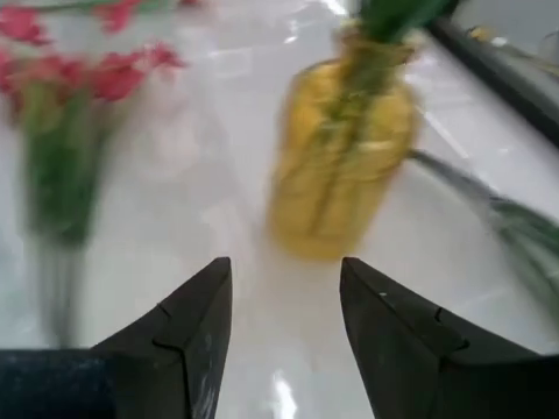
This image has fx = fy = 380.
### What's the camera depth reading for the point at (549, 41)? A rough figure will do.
approx. 254 centimetres

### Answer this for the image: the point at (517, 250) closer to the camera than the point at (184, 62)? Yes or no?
yes

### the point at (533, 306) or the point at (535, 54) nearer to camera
the point at (533, 306)

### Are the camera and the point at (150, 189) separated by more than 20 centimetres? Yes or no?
yes

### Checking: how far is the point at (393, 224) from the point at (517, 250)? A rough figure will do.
approx. 8 centimetres

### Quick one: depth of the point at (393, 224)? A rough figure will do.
approx. 26 centimetres

